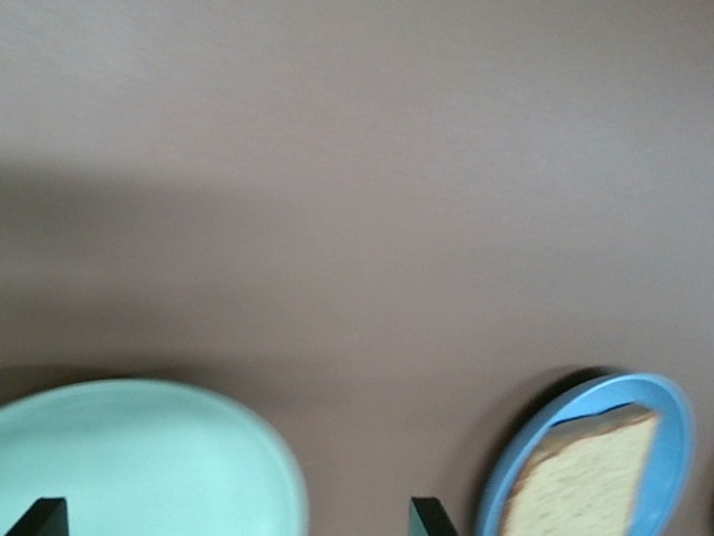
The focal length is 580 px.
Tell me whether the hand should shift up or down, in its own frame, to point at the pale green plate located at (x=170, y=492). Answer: down
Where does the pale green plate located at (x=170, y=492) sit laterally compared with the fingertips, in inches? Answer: 1.7 in to the left
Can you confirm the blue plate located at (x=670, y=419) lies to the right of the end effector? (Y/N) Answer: Y
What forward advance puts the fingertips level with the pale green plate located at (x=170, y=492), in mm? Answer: 118 mm
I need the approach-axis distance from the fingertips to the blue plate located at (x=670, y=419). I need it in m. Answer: 0.253 m
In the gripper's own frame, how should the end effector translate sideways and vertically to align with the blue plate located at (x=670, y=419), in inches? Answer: 11.7 in to the right / 2.1 in down
